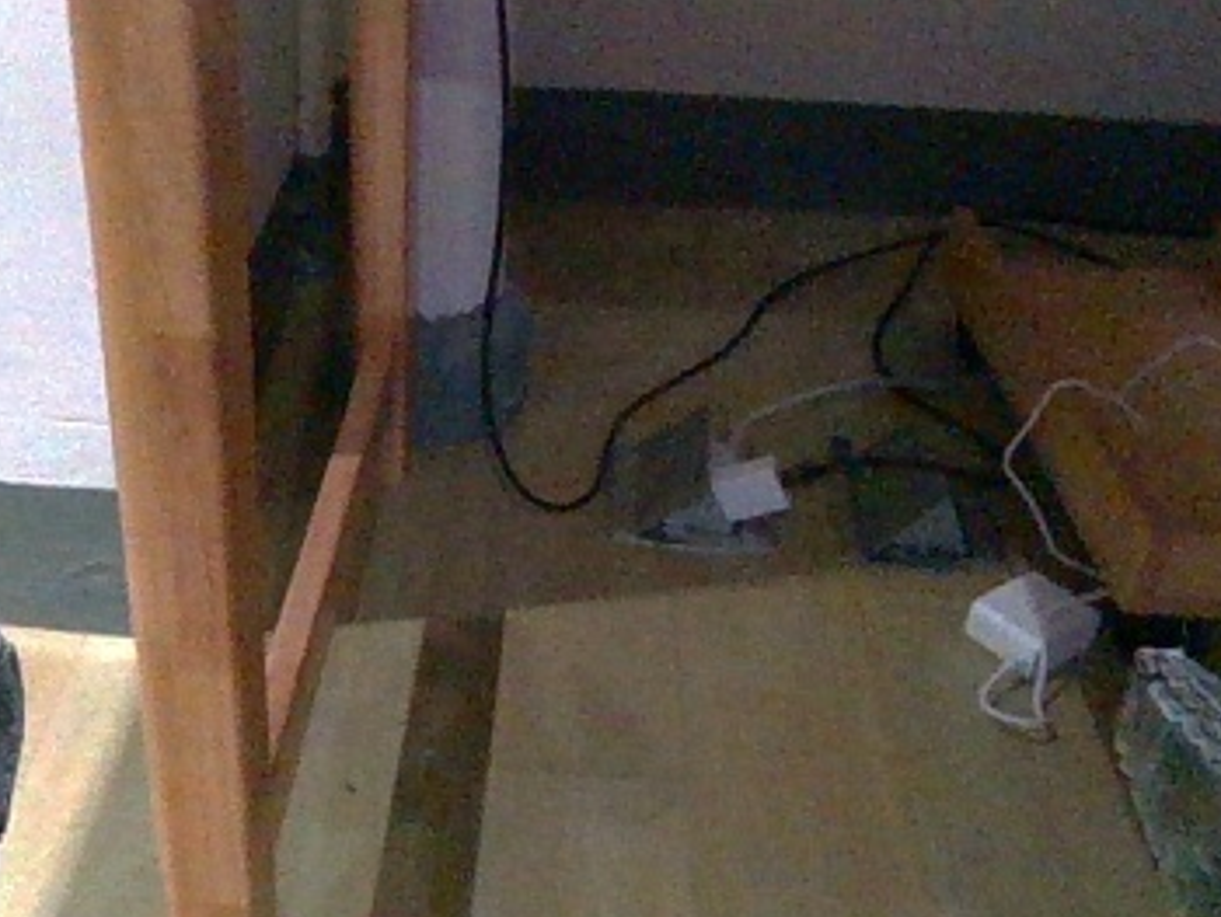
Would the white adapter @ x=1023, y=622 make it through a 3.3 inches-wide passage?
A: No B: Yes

B

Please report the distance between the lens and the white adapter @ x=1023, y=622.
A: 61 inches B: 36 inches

B

